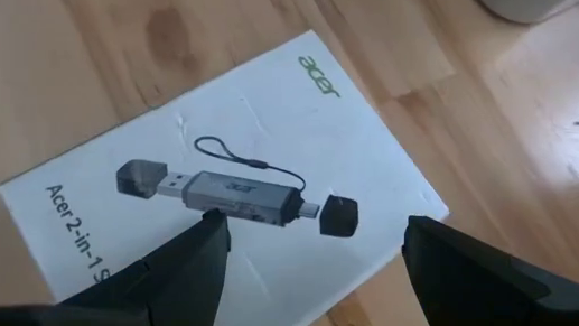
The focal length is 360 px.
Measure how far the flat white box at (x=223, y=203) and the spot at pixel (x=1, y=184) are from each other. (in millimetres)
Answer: Around 72 mm, point to point.
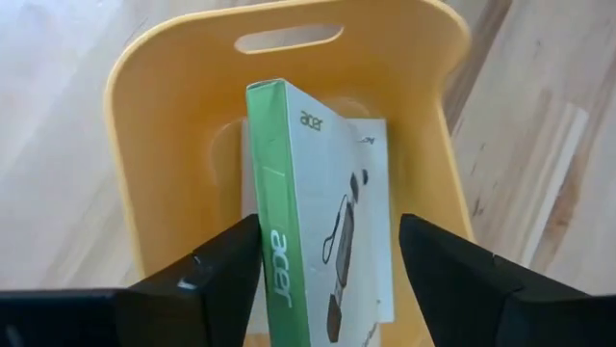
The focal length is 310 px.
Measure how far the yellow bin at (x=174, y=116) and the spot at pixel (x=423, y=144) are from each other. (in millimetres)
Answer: Around 128 mm, point to point.
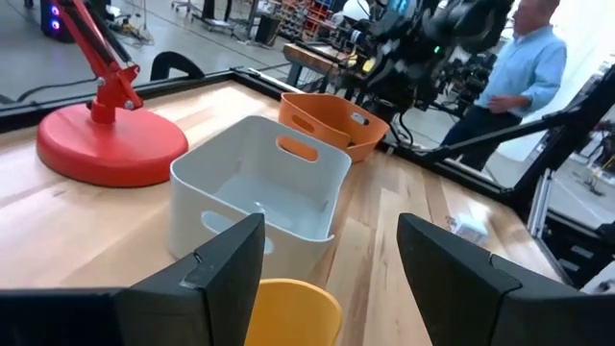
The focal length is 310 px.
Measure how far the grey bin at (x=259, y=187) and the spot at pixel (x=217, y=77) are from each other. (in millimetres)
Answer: Around 416 mm, point to point.
